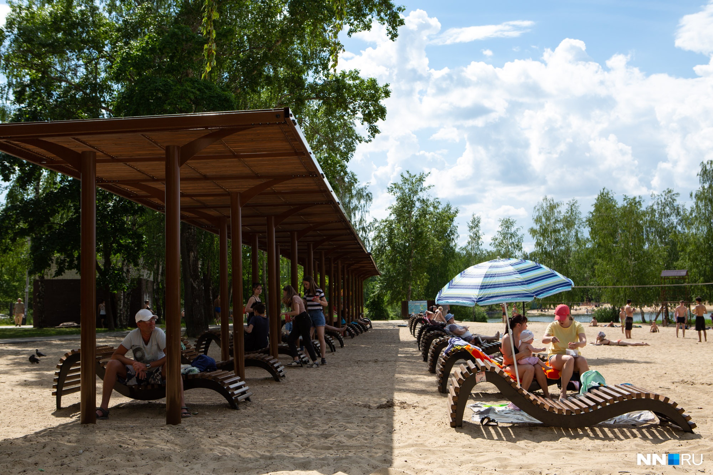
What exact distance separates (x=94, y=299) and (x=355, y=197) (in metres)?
36.0

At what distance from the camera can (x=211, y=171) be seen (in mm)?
8273

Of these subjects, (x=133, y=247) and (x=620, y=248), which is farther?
(x=620, y=248)

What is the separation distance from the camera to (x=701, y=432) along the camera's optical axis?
18.0ft

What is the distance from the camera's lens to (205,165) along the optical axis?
26.0 feet

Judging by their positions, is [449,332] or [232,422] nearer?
[232,422]

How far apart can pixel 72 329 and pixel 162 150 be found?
1064 inches

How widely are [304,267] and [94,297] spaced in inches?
589

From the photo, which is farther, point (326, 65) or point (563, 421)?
point (326, 65)

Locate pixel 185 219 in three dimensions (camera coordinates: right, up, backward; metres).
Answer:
(-3.68, 0.39, -13.03)

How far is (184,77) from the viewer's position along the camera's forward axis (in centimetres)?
1827

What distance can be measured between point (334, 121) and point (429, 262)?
22061 millimetres

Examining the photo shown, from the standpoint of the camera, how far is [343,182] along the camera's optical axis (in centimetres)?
2934

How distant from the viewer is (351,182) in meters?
29.4

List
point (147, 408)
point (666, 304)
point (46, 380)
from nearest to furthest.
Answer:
point (147, 408) → point (46, 380) → point (666, 304)

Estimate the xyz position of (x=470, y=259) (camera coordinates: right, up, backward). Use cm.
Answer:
(1293, -254, -6825)

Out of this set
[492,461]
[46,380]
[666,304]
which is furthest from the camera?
[666,304]

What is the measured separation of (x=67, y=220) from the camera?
25.2 m

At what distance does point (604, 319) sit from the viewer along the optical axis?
40.5 m

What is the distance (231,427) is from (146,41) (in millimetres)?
14426

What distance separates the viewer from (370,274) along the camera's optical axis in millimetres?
38312

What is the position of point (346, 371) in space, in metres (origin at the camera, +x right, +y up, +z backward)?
(-0.18, -2.40, -10.77)

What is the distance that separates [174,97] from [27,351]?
7.95 meters
